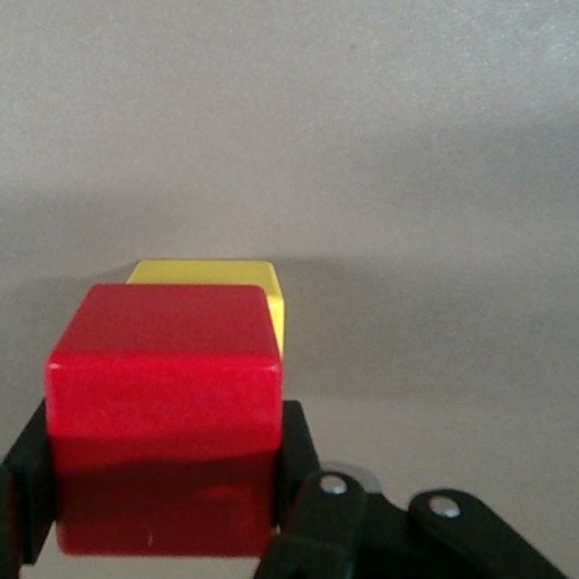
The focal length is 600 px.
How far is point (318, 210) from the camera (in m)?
0.224
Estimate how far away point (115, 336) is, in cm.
13.7
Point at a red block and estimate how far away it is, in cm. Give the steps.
Location: (162, 413)
Opposite edges: (45, 409), (283, 409)
Apparent size = 283 - 45 = 238 px
Physical size ≈ 5.1 cm
Distance = focal length · physical size / apparent size = 600 · 5.1 / 238 = 12.9 cm
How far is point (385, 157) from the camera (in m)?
0.219
